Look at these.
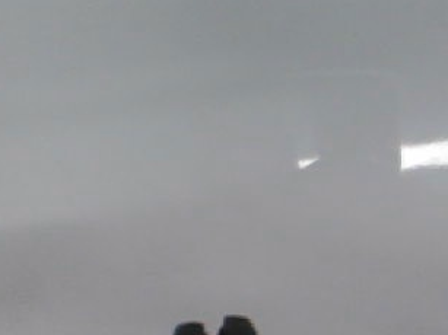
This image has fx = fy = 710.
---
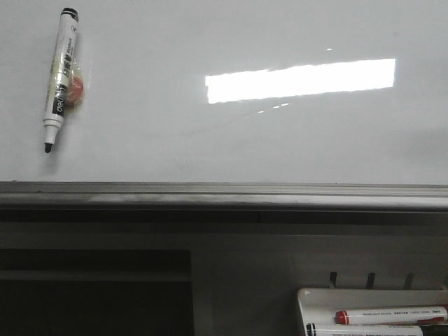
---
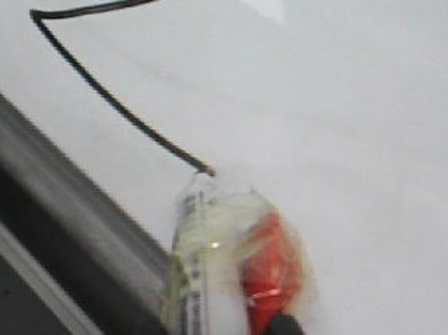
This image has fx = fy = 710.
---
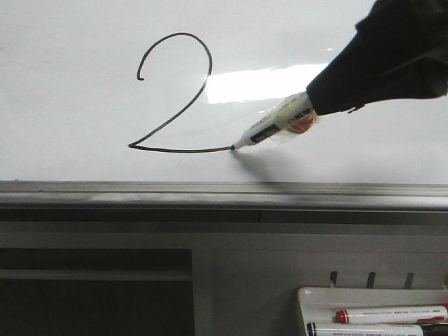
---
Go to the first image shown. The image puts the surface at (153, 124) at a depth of 21.4 cm.
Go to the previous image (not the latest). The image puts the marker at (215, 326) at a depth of 11.3 cm.
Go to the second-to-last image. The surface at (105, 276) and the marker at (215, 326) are 12.5 cm apart.
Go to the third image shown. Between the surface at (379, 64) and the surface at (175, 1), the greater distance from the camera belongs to the surface at (175, 1).
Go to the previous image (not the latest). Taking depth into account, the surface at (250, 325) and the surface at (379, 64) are 9.2 cm apart.
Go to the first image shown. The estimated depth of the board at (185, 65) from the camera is 21.1 cm.
